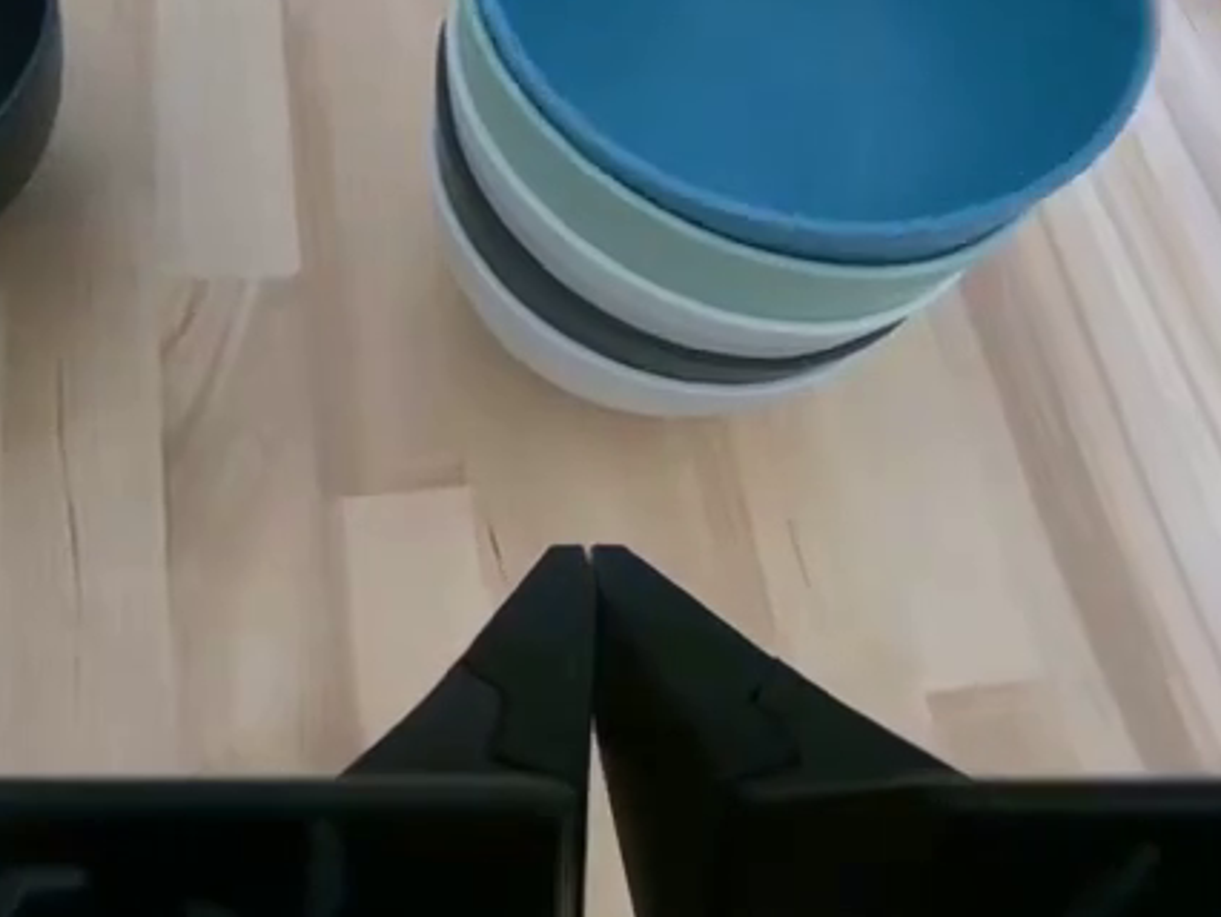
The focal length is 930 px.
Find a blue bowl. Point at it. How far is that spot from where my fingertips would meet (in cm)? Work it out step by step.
Where the fingertips would meet: pixel (602, 580), depth ~ 10.9 cm
Blue bowl: pixel (846, 70), depth ~ 24.8 cm
Forward = object depth - fingertip depth = 24.8 - 10.9 = 13.9 cm
Right of the fingertips ~ 8.0 cm
Down from the fingertips ~ -11.3 cm
Distance = sqrt(forward**2 + right**2 + down**2) = sqrt(13.9**2 + 8.0**2 + (-11.3)**2) = 19.6 cm
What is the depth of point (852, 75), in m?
0.248
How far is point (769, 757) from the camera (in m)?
0.061
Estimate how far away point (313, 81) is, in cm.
34.0
